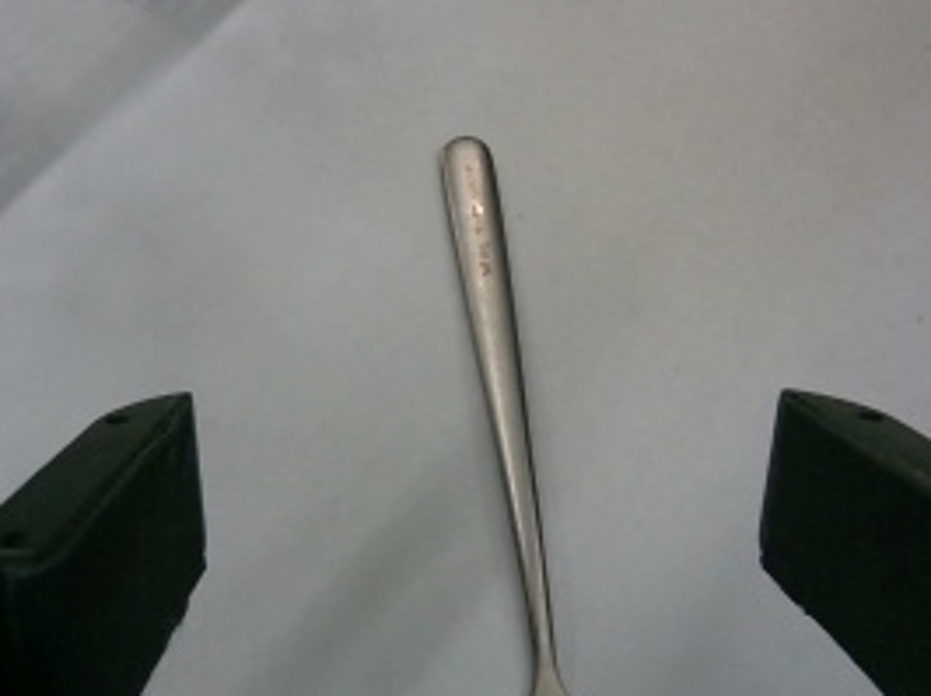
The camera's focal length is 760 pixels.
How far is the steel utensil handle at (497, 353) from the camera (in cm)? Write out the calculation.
Actual size ≈ 12.8 cm
Opposite edges: (462, 137), (551, 672)
Size in the image = √((551 - 462)² + (672 - 137)²) = 542 px
Depth = focal length × actual size / size in the image = 760 × 12.8 / 542 = 17.9 cm
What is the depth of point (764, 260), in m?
0.19
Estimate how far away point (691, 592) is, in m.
0.17
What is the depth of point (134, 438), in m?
0.09
